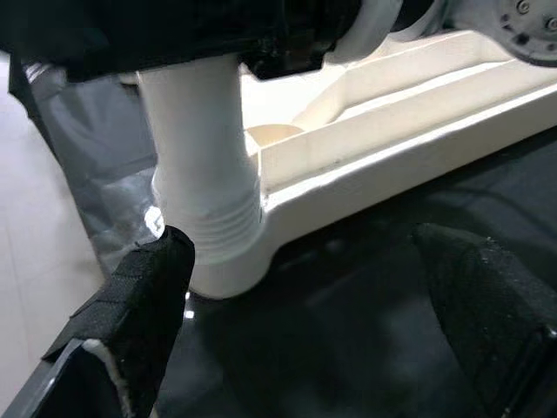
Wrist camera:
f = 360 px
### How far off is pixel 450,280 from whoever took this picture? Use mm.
86

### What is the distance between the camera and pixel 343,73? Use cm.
33.0

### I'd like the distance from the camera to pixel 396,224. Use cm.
23.2

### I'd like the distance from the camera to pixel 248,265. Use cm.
19.2

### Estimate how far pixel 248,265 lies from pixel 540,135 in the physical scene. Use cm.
26.4

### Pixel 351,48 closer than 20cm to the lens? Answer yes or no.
yes

